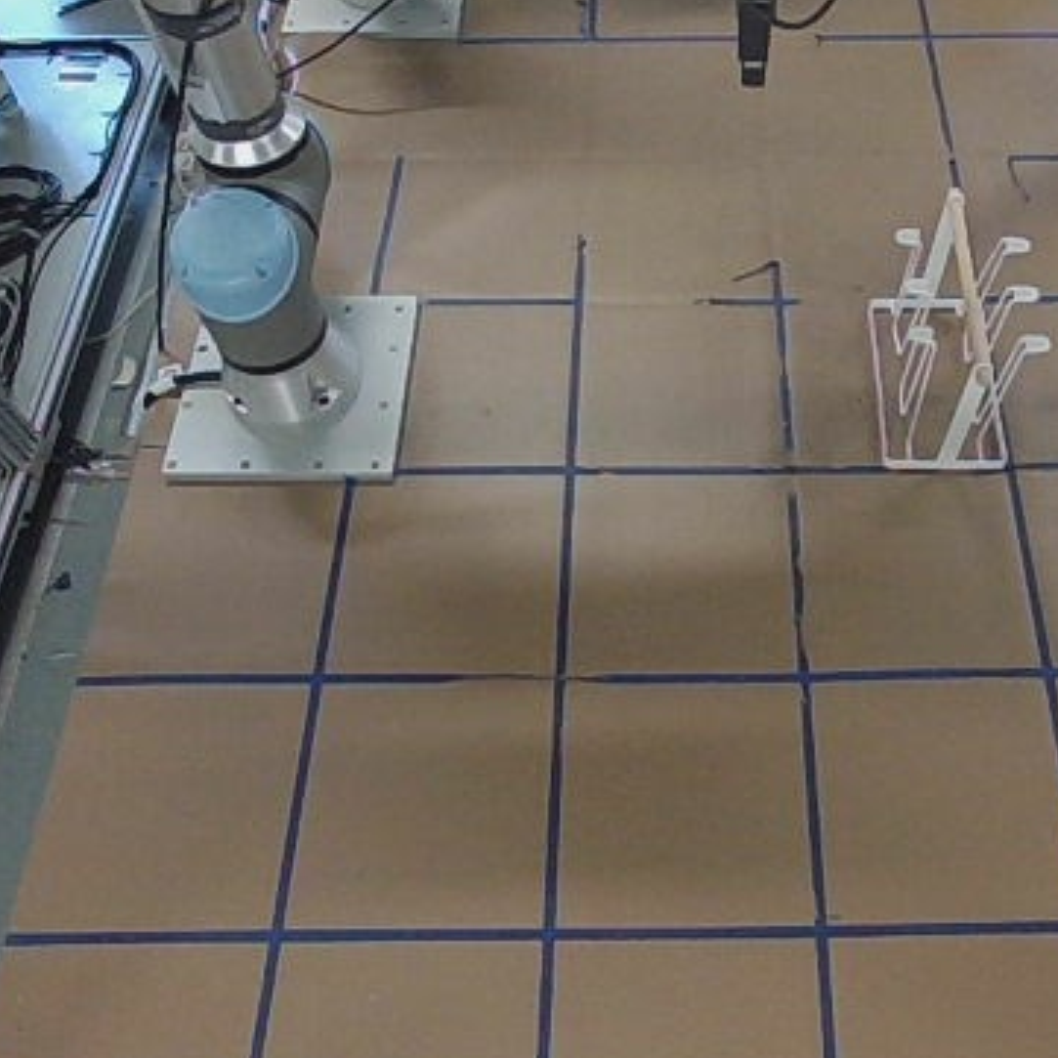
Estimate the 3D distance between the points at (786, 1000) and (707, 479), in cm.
52.5
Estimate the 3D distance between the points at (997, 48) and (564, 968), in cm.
132.1
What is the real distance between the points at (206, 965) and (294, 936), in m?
0.07
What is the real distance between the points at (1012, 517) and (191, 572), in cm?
86.2
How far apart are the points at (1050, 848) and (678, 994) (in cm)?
35.8
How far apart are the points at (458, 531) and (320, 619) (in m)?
0.17
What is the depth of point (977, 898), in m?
0.95
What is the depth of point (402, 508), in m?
1.16
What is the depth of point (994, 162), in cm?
140.9
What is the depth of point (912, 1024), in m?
0.91
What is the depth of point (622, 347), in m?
1.27
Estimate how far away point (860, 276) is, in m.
1.31
